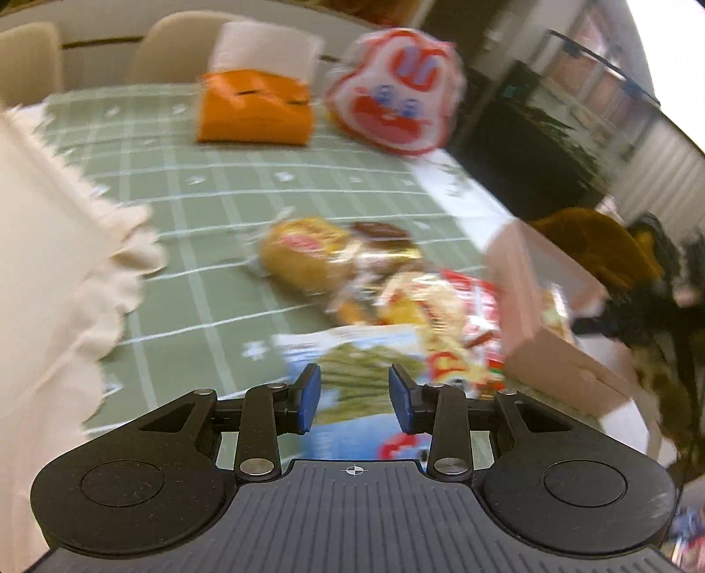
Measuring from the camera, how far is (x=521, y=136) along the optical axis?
1784 mm

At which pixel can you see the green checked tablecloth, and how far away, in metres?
[198,198], 0.275 metres

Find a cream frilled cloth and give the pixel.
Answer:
[53, 264]

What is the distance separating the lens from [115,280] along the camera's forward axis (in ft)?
0.61

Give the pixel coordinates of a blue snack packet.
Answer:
(347, 436)

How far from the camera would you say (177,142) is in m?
0.32

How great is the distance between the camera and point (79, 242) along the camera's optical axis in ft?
0.52

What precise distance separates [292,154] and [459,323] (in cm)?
28.6

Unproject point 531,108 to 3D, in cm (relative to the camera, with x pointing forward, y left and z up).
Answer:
(174.4, -121.7, 124.7)

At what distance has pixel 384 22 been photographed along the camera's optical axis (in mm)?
1090

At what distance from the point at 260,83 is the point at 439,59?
0.906 feet

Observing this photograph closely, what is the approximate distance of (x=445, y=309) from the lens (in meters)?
0.27

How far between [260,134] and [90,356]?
1.046ft

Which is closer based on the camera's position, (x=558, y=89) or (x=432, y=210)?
(x=432, y=210)

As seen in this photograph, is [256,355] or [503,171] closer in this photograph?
[256,355]

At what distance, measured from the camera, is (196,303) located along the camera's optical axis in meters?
0.21

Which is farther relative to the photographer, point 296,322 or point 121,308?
point 296,322

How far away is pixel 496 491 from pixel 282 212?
297mm

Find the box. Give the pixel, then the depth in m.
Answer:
[528, 308], 0.267 m

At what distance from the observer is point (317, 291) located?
240 millimetres

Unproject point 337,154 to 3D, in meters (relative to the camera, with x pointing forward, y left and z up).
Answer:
(0.429, 0.021, 0.190)

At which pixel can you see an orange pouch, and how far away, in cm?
(253, 110), 33.3 cm
